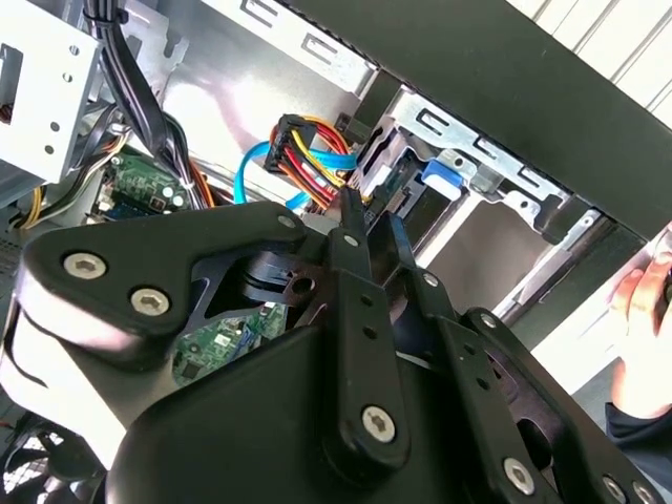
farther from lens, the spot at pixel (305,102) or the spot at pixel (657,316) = spot at pixel (657,316)
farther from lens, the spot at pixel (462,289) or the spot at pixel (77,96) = spot at pixel (462,289)
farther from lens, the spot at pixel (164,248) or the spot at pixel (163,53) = spot at pixel (163,53)
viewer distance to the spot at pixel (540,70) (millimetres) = 137
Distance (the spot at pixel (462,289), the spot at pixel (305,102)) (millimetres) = 175
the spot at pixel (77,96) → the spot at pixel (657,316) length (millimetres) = 444
